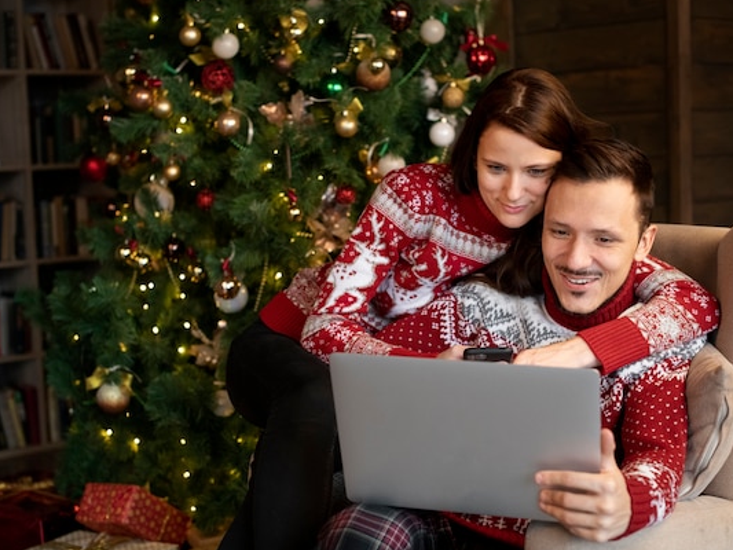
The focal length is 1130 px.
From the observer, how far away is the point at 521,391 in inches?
53.8

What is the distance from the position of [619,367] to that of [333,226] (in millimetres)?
1336

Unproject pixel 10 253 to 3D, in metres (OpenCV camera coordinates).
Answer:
(-1.34, -0.08, 4.23)

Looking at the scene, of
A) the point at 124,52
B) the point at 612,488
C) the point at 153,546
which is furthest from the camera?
the point at 124,52

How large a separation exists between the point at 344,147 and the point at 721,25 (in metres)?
1.46

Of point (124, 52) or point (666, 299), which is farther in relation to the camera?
point (124, 52)

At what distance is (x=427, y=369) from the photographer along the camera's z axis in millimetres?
1426

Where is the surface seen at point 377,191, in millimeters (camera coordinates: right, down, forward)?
(20, -152, 2075)

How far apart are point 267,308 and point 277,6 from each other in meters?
0.86

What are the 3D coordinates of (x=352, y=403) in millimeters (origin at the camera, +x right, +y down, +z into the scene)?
(-18, 173, 1518)

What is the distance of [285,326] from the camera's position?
225 centimetres

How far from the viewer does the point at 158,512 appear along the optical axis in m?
2.90

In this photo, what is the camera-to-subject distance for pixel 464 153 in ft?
6.55

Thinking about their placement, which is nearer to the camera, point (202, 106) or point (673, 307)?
point (673, 307)

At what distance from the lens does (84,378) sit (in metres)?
3.32

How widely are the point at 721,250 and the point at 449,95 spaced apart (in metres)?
1.21

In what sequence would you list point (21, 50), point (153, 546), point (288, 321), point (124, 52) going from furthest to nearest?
point (21, 50), point (124, 52), point (153, 546), point (288, 321)

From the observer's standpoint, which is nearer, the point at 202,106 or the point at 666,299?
the point at 666,299

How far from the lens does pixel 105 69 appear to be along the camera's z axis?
332 centimetres

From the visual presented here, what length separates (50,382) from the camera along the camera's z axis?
3284 millimetres

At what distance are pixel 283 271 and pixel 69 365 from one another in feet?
2.77

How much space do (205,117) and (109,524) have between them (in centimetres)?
105

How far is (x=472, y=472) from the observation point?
4.83 feet
